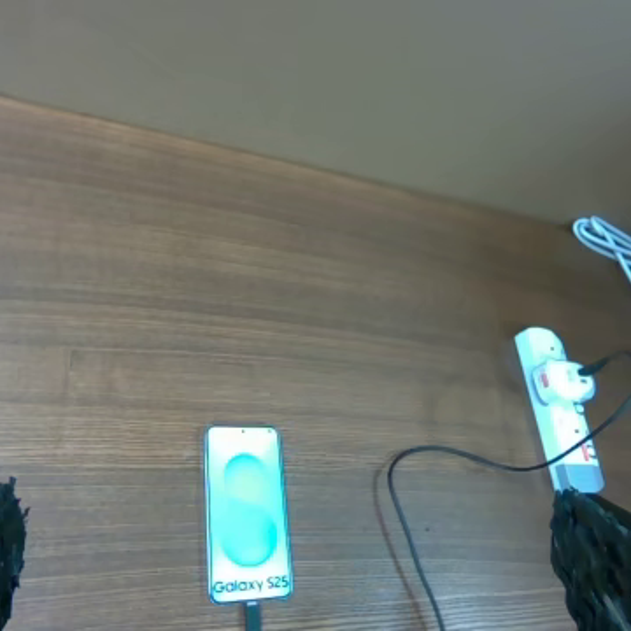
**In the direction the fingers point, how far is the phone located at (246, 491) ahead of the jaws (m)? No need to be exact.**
about 0.31 meters

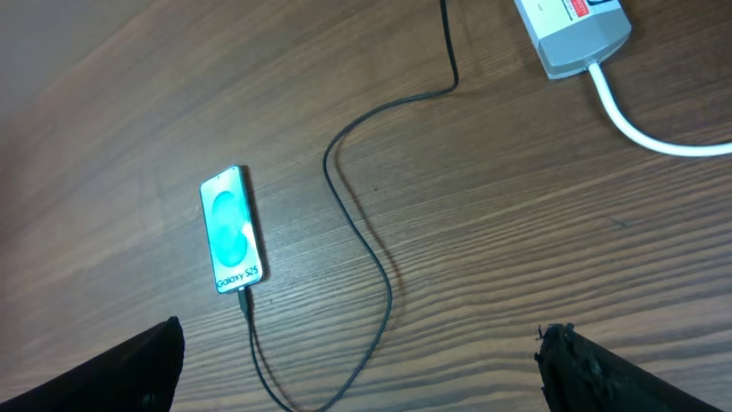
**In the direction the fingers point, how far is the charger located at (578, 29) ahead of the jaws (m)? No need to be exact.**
about 0.27 meters

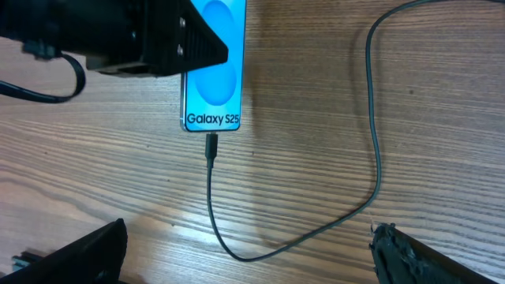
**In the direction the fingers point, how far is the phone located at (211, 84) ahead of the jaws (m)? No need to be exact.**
about 0.16 meters

